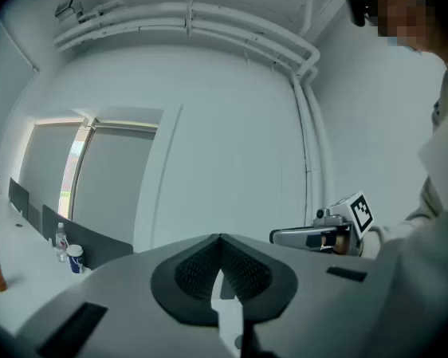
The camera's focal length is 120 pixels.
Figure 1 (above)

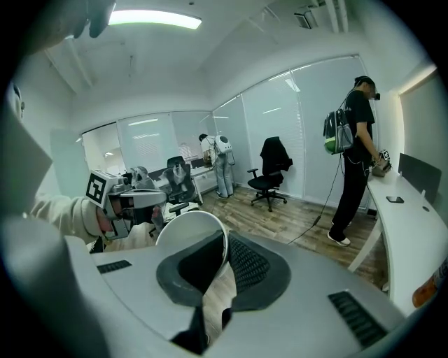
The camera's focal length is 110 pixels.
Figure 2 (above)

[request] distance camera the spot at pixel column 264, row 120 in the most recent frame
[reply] It's roughly 188.8 centimeters from the lens.
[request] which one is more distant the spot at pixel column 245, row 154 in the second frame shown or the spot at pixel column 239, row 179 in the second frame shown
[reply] The spot at pixel column 239, row 179 in the second frame shown, by depth.
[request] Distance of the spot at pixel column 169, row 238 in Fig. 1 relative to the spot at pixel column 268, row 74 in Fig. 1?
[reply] They're about 169.8 centimeters apart.
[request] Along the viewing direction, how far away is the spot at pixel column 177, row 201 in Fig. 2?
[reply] 158.1 centimeters from the camera.
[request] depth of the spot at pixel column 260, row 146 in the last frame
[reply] About 217.1 centimeters from the camera.
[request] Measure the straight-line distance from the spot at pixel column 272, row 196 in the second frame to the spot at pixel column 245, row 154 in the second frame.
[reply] Roughly 118.4 centimeters in a straight line.
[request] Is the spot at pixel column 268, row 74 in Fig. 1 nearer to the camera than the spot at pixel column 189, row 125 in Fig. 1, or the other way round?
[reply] The nearer one is the spot at pixel column 189, row 125 in Fig. 1.
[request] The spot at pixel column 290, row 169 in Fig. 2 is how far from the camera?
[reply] The depth is 180.3 centimeters.
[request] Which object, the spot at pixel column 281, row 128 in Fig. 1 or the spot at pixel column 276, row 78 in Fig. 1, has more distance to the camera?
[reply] The spot at pixel column 276, row 78 in Fig. 1 is more distant.
